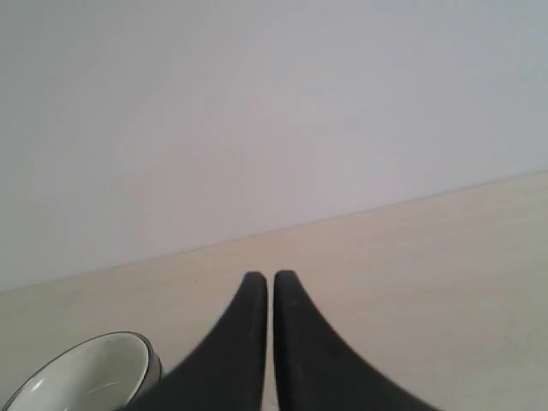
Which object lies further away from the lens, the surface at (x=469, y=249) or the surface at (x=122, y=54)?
The surface at (x=122, y=54).

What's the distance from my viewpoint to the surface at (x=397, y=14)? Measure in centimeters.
Around 56 cm.

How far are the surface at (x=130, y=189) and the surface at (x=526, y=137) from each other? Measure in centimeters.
Around 62 cm.

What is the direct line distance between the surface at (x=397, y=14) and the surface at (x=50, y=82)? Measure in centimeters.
Around 51 cm.

